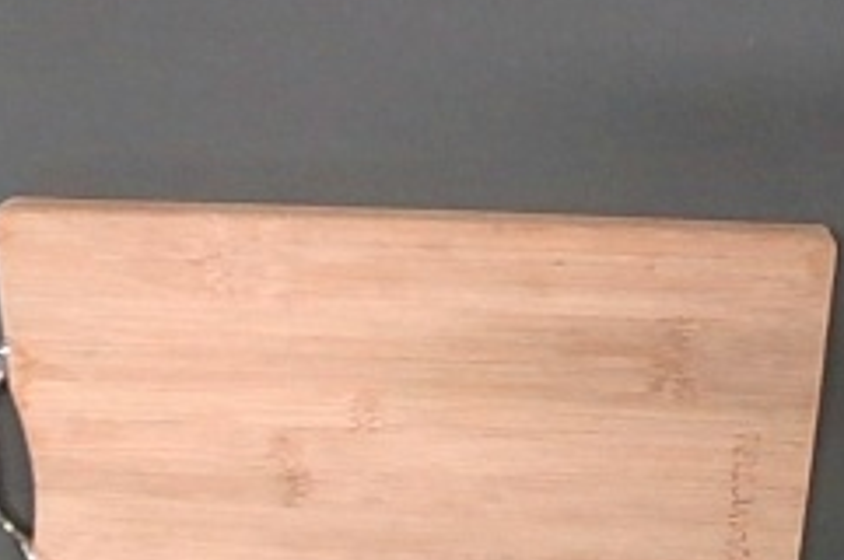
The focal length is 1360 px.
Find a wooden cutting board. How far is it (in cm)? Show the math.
Location: (379, 463)
Opposite edges: (31, 456), (808, 485)
Apparent size = √((808 - 31)² + (485 - 456)²) = 778 px
True size ≈ 32.3 cm
Depth = focal length · true size / apparent size = 1360 · 32.3 / 778 = 56.5 cm
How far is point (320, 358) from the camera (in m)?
0.546
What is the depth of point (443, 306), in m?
0.533
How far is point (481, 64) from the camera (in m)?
0.511
